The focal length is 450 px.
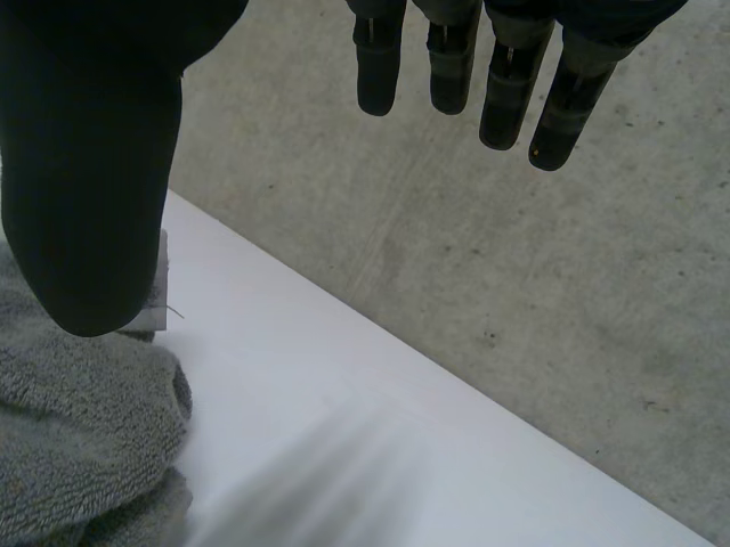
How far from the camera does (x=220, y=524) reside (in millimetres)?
324

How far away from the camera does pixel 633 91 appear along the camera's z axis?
1.727 ft

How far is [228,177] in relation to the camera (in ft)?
2.552

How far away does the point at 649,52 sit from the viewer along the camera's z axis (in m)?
0.517

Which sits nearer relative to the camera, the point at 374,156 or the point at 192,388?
the point at 192,388

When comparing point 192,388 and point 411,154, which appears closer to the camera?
point 192,388

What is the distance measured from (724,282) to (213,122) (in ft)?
2.543

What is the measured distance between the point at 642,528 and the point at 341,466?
35.6 centimetres

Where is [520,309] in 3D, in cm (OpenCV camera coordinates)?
(21.3, 5.3, 59.9)

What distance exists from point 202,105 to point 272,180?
0.201 metres

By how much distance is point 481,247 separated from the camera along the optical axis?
614 millimetres

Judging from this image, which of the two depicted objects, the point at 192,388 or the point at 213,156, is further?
the point at 213,156

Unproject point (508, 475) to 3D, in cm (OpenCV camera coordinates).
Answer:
(16.0, 22.4, 48.5)

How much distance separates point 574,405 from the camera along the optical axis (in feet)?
1.904

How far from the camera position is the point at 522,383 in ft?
1.983

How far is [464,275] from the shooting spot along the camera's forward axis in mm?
626

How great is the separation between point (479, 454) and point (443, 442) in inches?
1.80

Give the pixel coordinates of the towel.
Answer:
(80, 433)
